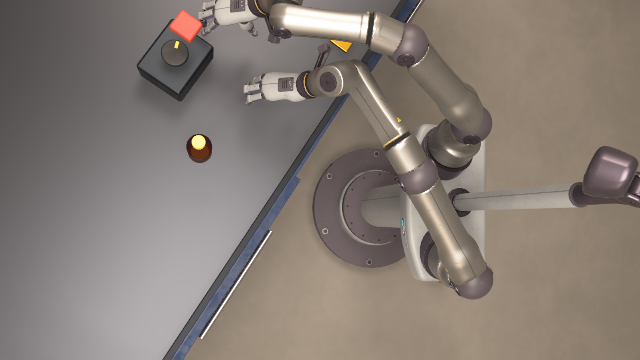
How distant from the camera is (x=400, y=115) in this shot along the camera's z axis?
243.6 cm

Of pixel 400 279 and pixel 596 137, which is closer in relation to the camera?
pixel 400 279

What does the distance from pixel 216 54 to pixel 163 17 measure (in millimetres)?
171

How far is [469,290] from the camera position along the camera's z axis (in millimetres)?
1346

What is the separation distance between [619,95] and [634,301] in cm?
107.0

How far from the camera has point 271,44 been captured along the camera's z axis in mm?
1458

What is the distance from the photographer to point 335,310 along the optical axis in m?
2.30

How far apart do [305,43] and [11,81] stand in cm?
77.7

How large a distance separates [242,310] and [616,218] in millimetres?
1944

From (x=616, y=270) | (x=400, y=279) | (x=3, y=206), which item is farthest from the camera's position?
(x=616, y=270)

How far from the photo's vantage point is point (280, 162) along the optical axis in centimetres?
143.9

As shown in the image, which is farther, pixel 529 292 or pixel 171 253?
pixel 529 292

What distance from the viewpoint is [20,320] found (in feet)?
4.18

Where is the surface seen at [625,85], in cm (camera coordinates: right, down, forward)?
(161.6, -50.0, 271.7)

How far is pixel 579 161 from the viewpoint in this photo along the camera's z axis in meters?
2.62

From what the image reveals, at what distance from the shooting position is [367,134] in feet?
7.86

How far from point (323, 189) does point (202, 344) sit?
2.748 ft

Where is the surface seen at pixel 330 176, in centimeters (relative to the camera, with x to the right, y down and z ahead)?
(4.7, -1.6, 228.1)

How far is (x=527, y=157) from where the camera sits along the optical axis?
256.2cm

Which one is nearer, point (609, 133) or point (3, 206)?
point (3, 206)

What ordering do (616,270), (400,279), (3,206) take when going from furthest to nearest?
(616,270), (400,279), (3,206)

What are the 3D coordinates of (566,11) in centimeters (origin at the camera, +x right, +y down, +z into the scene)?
(128.3, -87.7, 267.3)

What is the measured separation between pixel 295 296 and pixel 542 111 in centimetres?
154.1
